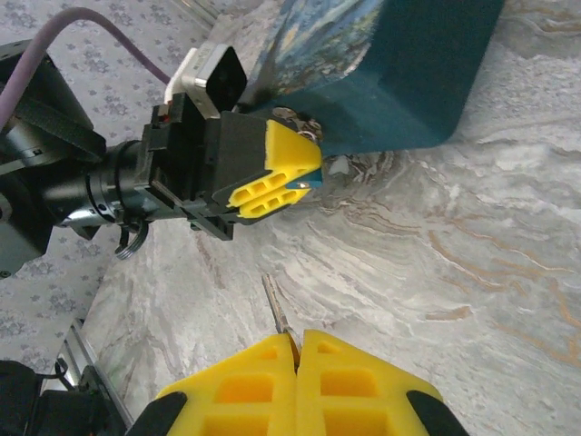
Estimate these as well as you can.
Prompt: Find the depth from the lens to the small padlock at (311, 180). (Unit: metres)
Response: 0.226 metres

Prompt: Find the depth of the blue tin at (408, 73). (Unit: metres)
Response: 0.175 metres

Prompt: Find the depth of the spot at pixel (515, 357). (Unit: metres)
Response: 0.157 metres

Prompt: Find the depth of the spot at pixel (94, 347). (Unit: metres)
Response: 0.554 metres

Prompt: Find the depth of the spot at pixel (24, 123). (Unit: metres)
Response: 0.200 metres

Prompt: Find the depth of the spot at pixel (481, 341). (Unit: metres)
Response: 0.169 metres

